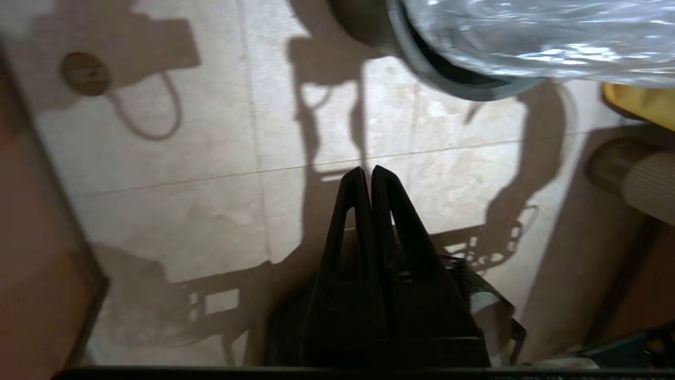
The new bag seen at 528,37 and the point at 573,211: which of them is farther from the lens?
That's the point at 573,211.
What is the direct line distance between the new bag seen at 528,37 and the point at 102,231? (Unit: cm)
They're about 67.4 centimetres apart.
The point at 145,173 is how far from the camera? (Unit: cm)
Roughly 57.4 centimetres.
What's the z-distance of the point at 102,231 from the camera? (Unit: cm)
Roughly 59.7 centimetres from the viewpoint.
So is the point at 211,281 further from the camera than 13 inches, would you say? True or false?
True.
